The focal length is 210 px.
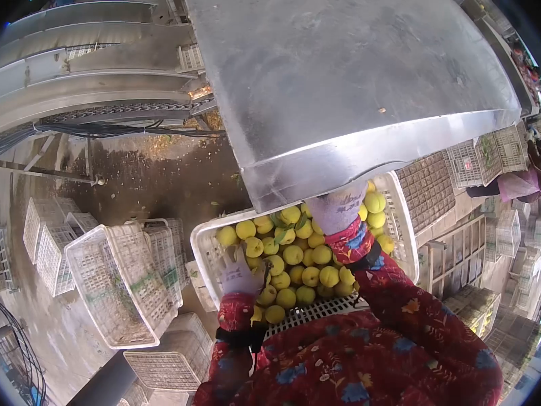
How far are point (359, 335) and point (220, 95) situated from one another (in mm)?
373

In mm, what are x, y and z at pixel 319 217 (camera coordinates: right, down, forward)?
(75, 22, 307)

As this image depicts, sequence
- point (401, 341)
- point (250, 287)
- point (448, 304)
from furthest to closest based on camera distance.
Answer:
point (448, 304), point (250, 287), point (401, 341)

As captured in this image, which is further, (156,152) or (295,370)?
(156,152)

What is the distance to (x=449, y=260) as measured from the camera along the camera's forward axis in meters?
1.400

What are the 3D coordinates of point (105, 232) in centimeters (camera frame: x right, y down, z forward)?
(-65.4, 10.9, 62.7)

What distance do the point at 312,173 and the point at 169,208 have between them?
5.180ft

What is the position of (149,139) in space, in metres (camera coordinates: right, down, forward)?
(-1.035, -0.562, 1.520)

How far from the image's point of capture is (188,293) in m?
1.619

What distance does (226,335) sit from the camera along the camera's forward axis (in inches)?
13.06

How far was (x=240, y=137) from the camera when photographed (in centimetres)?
14.0

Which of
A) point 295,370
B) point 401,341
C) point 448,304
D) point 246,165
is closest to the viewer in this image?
point 246,165

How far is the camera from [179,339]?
1.107 metres

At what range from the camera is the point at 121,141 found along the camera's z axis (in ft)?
5.138

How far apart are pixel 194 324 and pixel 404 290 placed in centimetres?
158.4

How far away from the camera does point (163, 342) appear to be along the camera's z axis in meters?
1.040

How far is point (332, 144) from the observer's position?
0.485 ft

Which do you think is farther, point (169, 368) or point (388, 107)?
point (169, 368)

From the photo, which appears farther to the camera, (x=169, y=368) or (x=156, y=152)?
(x=156, y=152)

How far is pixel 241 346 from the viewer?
340mm

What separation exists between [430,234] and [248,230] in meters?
1.544

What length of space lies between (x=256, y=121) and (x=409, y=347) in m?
0.321

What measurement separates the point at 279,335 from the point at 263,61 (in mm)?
519
